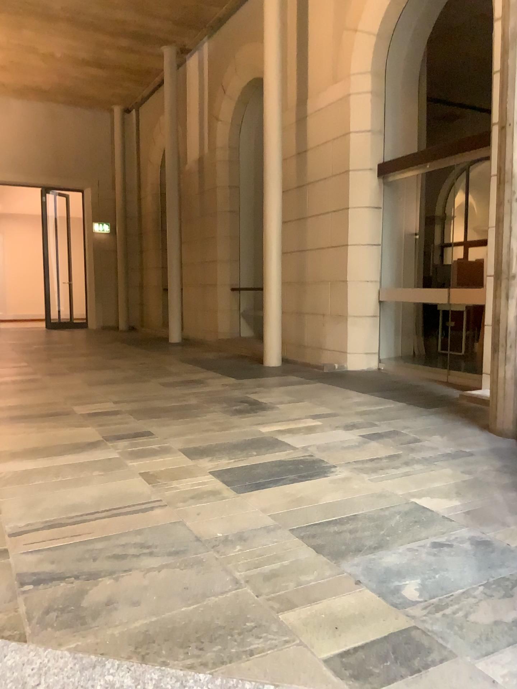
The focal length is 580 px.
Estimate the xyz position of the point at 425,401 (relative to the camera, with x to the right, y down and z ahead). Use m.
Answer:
(1.26, 0.48, 4.30)

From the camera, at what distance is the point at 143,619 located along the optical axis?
153 centimetres

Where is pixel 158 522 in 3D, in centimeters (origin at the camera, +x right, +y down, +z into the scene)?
(-37, 69, 215)

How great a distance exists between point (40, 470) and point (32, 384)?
236 centimetres

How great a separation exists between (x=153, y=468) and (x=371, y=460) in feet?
3.57

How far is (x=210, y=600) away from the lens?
1615mm

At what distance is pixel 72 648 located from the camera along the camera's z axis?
1406 mm

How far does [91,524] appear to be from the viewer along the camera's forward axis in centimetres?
212

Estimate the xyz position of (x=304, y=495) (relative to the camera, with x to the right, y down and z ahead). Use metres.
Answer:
(0.20, 0.67, 2.44)

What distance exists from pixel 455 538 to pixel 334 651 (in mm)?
810

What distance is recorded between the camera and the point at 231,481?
2.61 metres

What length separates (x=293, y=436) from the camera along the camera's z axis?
3408 mm

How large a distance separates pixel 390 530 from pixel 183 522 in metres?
0.76

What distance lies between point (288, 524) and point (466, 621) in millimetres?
764

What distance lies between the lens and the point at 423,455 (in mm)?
2982

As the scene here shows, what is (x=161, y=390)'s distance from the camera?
477 centimetres

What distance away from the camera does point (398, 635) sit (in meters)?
1.44
